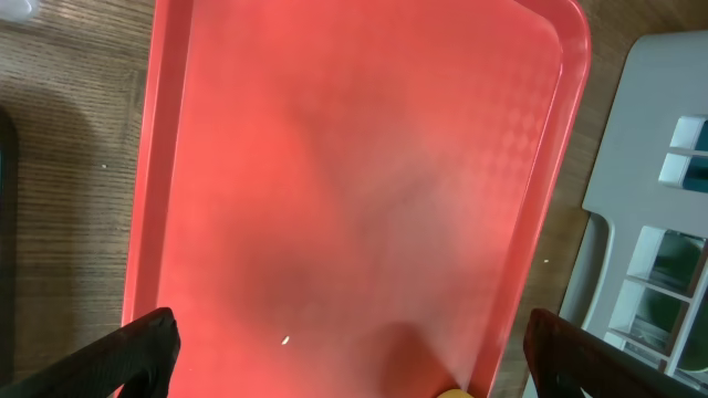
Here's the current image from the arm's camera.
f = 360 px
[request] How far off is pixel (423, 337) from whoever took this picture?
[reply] 29.6 cm from the camera.
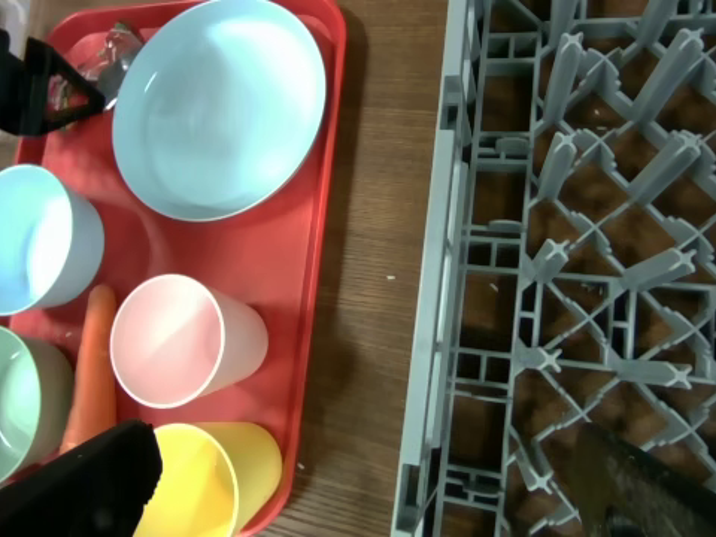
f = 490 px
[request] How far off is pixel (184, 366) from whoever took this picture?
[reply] 30.4 cm from the camera.
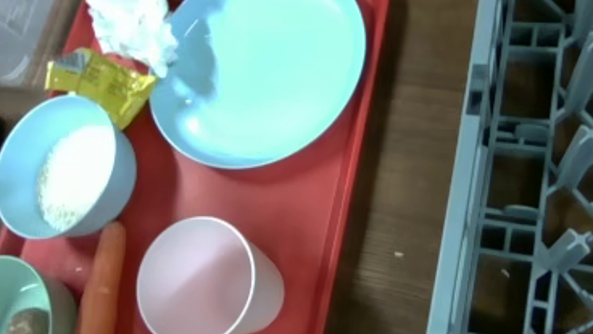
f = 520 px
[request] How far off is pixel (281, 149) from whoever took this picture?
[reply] 39.9 cm from the camera.
